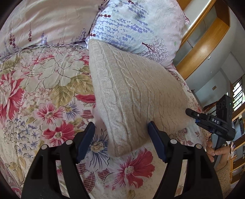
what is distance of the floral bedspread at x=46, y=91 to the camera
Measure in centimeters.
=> Roughly 11.0 centimeters
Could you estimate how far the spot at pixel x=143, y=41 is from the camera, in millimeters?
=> Roughly 248 millimeters
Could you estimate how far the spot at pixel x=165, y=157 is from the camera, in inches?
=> Roughly 2.4 inches
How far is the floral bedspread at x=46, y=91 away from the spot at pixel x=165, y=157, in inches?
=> Roughly 6.7 inches
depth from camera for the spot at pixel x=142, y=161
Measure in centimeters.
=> Roughly 11.8 centimeters
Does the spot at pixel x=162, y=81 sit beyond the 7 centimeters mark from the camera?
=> Yep
